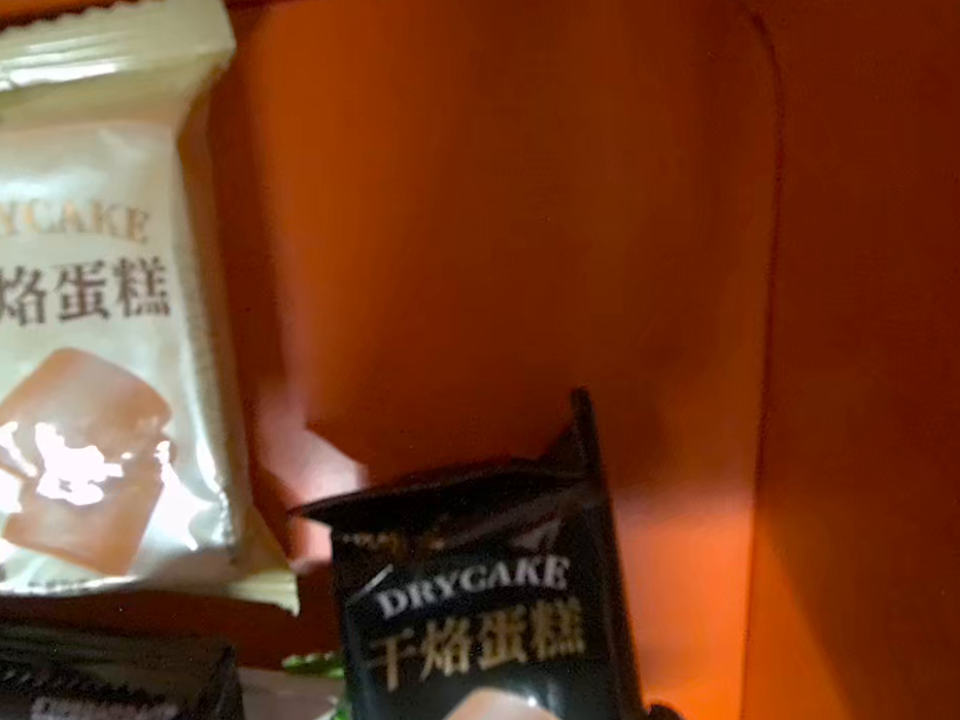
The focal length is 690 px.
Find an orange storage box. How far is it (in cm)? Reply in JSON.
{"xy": [933, 289], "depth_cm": 6.9}
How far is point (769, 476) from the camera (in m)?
0.112
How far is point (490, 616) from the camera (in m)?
0.097
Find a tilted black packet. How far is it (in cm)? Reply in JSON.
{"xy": [486, 684], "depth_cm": 9.7}
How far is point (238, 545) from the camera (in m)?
0.102
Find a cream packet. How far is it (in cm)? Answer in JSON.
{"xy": [57, 289], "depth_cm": 8.8}
